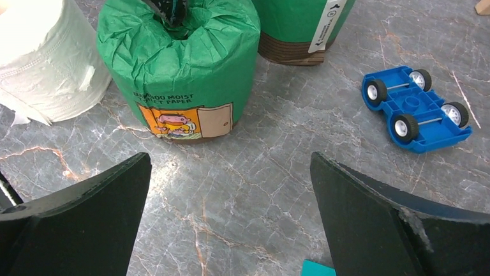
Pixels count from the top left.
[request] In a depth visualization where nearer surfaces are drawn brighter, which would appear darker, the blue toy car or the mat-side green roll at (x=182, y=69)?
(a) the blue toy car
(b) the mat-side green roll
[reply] a
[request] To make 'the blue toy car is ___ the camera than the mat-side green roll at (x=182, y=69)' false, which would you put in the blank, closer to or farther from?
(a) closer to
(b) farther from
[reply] a
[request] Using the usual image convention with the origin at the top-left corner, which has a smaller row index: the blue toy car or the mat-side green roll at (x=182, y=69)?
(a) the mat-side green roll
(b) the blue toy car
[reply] a
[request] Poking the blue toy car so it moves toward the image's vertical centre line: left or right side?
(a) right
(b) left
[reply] a
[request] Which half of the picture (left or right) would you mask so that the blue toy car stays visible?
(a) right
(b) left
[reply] b
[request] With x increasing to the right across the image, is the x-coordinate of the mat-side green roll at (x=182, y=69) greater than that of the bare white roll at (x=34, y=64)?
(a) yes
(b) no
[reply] a
